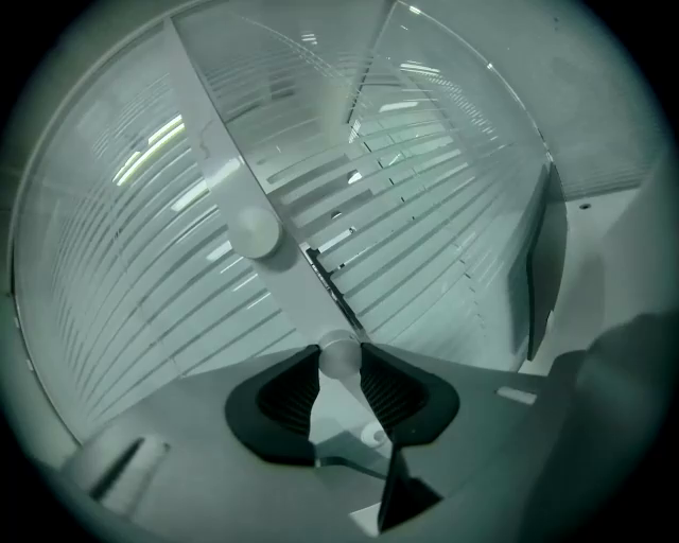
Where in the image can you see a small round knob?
(340,357)

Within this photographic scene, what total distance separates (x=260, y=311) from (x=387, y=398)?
116 mm

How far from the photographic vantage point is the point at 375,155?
0.465 ft

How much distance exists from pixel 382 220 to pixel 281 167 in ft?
0.34

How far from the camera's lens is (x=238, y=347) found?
126 mm

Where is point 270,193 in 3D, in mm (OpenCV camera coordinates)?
(-58, -64, 122)

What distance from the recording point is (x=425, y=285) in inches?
5.83

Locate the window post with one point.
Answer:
[289,278]

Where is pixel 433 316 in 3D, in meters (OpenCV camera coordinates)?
(0.099, 0.050, 0.150)

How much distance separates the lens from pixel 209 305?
4.78 inches

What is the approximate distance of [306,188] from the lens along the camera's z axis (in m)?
0.13

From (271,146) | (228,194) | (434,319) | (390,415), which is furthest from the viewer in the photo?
(434,319)

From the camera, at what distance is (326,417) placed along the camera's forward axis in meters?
0.13

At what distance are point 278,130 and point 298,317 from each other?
17.0cm

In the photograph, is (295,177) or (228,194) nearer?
(228,194)

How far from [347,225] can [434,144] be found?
17.3 centimetres

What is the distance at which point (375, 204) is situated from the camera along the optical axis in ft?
0.46

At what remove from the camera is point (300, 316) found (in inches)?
4.08

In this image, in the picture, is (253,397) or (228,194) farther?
(228,194)
